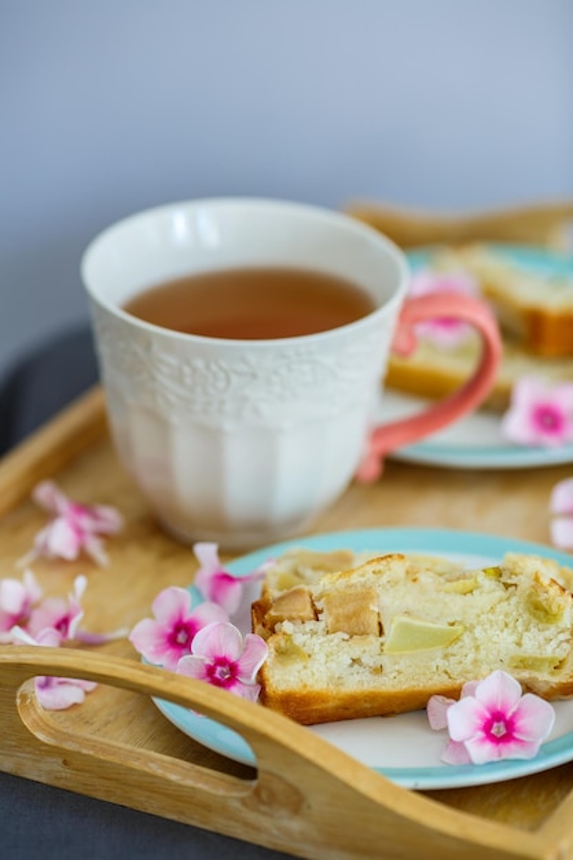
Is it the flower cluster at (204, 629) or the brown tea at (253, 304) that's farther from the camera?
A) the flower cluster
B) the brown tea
B)
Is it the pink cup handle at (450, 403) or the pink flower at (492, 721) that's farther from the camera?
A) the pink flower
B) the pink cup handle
B)
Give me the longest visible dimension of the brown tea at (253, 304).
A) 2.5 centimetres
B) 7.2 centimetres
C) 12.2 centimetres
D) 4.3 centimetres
B)
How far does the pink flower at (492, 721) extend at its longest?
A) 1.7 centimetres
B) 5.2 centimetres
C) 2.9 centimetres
C)
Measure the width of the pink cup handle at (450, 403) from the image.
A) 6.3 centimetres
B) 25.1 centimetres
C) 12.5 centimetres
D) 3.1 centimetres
D)
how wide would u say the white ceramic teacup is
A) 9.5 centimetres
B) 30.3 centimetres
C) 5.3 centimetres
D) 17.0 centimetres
A)
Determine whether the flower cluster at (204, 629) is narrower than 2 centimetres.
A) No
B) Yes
A)
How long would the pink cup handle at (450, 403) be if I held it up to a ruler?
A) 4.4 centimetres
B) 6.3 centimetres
B)
